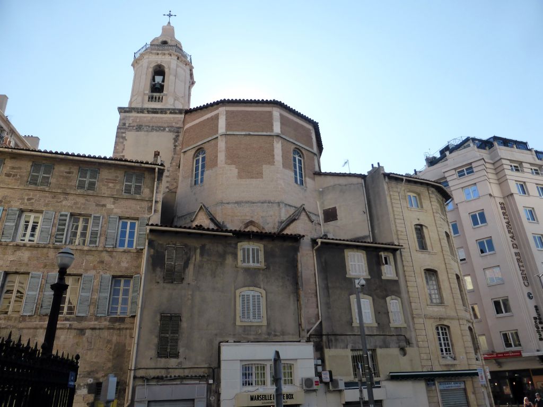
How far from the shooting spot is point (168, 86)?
34.3m

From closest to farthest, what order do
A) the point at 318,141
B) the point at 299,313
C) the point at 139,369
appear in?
the point at 139,369, the point at 299,313, the point at 318,141

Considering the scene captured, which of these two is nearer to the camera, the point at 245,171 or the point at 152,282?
the point at 152,282

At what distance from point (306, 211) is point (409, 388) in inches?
441

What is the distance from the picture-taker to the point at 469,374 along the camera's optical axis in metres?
22.9

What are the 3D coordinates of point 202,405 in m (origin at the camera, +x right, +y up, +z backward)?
(-2.88, -8.47, -17.30)

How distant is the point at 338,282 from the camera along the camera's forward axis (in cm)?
2241

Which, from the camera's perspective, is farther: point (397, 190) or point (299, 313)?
point (397, 190)

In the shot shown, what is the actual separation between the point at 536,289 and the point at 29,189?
3824 cm

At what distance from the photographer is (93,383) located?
55.7 feet

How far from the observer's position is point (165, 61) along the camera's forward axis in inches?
1399

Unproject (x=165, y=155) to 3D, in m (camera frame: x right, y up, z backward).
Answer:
(-7.72, 3.53, -29.92)

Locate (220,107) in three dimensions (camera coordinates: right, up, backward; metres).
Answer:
(-3.59, 6.71, -28.88)

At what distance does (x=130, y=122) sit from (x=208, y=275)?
16416 mm

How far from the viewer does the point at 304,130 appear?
1188 inches

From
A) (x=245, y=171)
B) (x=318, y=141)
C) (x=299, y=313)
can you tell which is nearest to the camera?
(x=299, y=313)

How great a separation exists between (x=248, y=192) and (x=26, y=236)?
12095 mm

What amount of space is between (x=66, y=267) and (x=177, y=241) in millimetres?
11854

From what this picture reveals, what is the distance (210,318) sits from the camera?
1892 centimetres

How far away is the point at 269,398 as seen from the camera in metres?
18.1

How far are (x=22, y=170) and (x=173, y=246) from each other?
27.2ft

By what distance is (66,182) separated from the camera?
20438 millimetres
